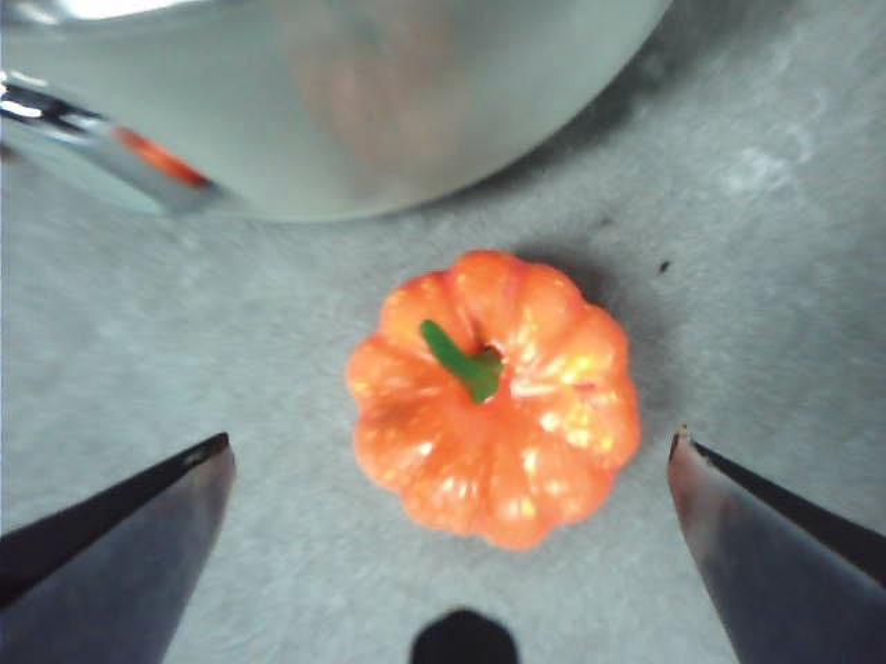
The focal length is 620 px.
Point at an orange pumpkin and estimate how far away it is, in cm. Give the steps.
Position in the image: (490, 383)
Edge pixels: (416, 521), (571, 281)
Span in pixels = sqrt((571 - 416)^2 + (521 - 281)^2) = 286 px
Physical span: about 7.7 cm
Distance from the camera = focal length * physical span / span in pixels = 620 * 7.7 / 286 = 16.7 cm
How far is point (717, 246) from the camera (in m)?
0.21
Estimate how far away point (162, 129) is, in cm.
12.5
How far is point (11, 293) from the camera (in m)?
0.24
